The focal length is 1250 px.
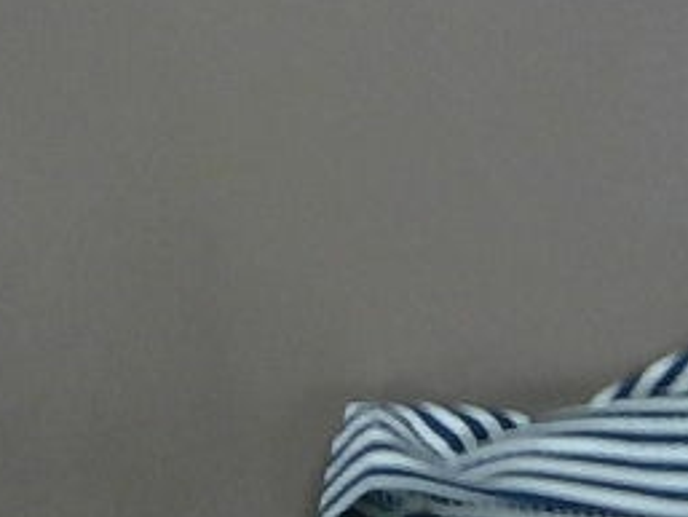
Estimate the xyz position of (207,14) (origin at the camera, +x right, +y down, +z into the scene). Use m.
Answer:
(-0.033, -0.059, 0.299)

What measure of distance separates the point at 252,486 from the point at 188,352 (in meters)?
0.03

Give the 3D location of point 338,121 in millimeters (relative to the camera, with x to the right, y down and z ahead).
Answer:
(-1, -32, 289)

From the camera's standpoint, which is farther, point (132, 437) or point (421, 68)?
point (421, 68)

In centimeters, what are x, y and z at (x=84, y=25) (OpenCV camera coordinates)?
(-6.2, -5.6, 29.9)

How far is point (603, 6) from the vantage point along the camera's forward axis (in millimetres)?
295

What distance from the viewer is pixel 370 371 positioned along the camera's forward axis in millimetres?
273

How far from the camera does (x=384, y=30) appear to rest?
0.970ft

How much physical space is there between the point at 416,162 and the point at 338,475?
7.3 centimetres

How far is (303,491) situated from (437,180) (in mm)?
75

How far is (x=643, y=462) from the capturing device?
0.26 m

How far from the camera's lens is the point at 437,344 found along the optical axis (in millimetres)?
274

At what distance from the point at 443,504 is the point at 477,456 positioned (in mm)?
12

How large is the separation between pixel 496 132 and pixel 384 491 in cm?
8.6

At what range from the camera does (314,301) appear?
277 millimetres

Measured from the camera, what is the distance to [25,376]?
0.904ft

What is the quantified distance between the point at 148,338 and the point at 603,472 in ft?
0.33

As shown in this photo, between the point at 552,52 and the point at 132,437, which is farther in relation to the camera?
the point at 552,52

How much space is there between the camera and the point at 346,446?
26.3 cm

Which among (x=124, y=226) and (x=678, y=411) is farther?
(x=124, y=226)

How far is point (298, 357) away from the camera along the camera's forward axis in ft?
0.90
